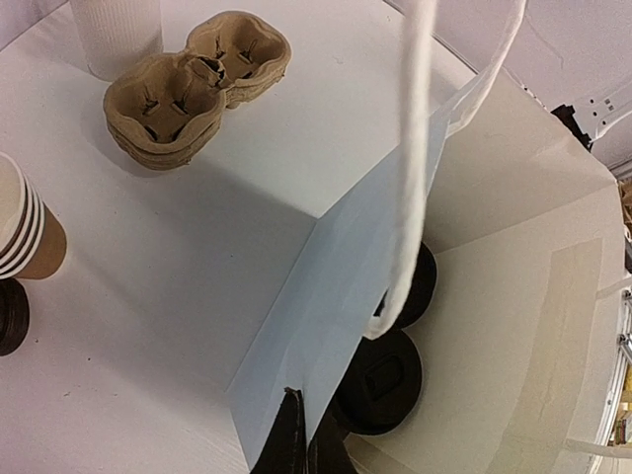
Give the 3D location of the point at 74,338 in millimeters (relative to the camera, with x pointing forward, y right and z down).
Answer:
(263, -227, 105)

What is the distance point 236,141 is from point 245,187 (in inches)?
2.27

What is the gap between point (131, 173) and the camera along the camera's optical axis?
32.5 cm

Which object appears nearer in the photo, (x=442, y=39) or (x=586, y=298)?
(x=586, y=298)

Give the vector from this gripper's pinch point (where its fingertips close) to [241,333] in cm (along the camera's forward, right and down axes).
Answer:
(22.2, -6.4, 4.7)

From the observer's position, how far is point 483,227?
25.1cm

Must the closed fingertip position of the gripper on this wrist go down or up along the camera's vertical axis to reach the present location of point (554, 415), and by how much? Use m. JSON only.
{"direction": "down", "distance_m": 0.049}

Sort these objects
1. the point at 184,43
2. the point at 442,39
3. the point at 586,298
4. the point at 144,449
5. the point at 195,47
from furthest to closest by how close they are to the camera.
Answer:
the point at 442,39
the point at 184,43
the point at 195,47
the point at 144,449
the point at 586,298

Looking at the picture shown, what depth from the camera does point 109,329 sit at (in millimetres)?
277

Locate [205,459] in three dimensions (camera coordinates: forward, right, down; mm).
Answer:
(268, -99, 224)

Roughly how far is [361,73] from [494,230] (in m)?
0.324

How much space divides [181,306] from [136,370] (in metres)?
0.079

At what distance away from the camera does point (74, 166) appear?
306 mm

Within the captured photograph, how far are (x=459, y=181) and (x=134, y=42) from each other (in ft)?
1.185

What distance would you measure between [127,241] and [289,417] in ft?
0.957

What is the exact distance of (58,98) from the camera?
1.041 ft

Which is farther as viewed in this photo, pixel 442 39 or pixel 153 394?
pixel 442 39

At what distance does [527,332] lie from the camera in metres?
0.176

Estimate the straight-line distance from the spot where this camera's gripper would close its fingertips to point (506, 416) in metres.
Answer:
0.151

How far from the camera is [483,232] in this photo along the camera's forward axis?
25.4 cm

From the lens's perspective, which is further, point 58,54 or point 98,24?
point 58,54

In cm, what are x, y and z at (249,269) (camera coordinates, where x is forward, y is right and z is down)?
(33.5, -5.8, 3.8)

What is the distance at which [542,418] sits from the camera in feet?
0.450

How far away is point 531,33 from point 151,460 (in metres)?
0.862

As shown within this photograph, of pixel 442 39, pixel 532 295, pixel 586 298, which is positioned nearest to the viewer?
pixel 586 298

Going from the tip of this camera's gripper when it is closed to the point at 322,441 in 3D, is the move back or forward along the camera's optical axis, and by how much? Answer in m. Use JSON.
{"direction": "back", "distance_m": 0.028}

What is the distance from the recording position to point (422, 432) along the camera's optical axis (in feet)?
0.685
